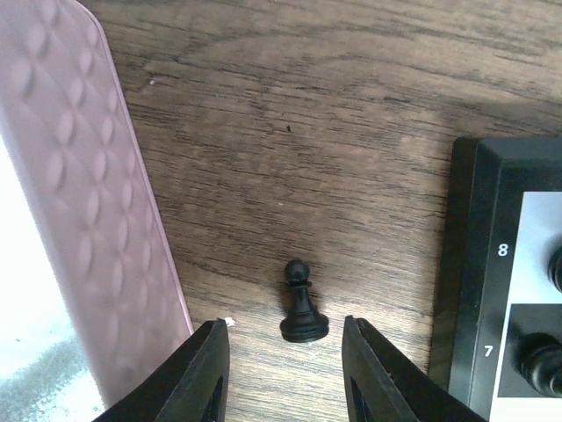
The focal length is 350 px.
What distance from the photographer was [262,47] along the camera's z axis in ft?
0.329

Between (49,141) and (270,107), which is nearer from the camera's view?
(49,141)

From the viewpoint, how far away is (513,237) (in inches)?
3.74

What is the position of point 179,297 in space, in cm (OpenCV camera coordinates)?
(-3.4, 2.7, 11.1)

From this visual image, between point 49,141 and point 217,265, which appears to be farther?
point 217,265

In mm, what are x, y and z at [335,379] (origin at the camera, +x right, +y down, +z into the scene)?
(18, 59, 123)

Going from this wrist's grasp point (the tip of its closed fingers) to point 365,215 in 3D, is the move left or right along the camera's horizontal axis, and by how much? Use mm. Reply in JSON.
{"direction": "right", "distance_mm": 25}

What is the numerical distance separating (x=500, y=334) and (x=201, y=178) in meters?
0.102

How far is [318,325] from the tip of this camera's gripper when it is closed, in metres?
0.014

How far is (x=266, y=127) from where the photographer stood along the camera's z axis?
0.105 m

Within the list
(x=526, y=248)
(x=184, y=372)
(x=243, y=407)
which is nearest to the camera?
(x=184, y=372)

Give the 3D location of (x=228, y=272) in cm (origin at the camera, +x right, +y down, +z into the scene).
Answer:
(-1.9, 2.0, 11.5)

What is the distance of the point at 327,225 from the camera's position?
111mm

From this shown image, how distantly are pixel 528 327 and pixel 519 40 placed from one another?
85mm

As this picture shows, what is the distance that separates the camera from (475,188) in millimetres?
94

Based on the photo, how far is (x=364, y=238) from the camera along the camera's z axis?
0.368 ft

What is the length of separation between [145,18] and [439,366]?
142mm

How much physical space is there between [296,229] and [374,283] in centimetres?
3.2

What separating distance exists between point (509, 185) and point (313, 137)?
0.184 feet

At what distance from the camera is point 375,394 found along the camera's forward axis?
6.7 cm

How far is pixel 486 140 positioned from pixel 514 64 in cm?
3.0

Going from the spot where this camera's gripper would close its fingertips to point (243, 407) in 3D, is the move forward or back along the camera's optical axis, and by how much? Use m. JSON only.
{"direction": "forward", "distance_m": 0.030}

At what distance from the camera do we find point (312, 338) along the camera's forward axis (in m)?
0.104

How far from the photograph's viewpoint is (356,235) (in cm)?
11.2

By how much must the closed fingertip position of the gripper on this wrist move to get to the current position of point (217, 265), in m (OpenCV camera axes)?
(-0.023, -0.018, 0.019)

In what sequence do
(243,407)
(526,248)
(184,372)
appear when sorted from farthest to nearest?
(243,407), (526,248), (184,372)
